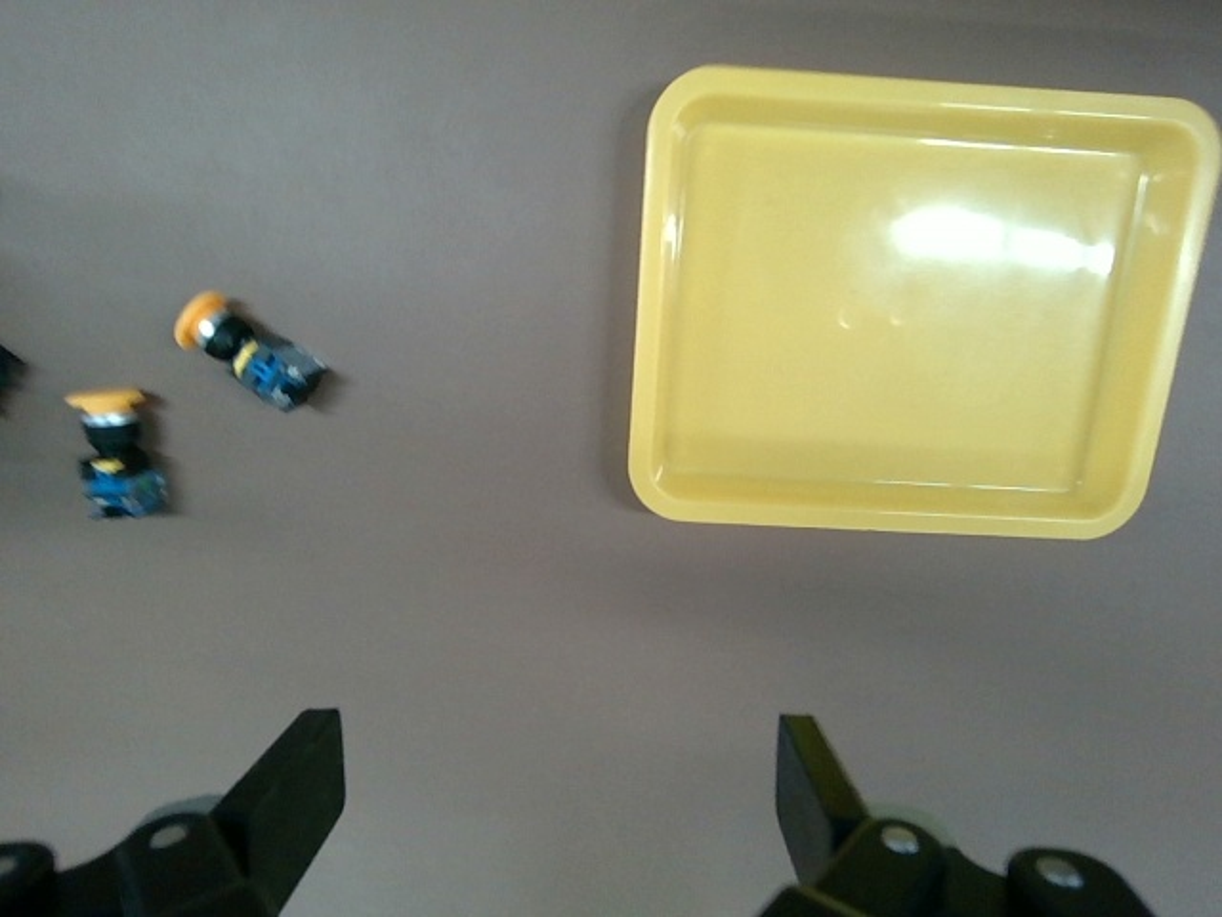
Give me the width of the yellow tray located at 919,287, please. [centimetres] 33.4 centimetres
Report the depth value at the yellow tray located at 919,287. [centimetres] 46.3 centimetres
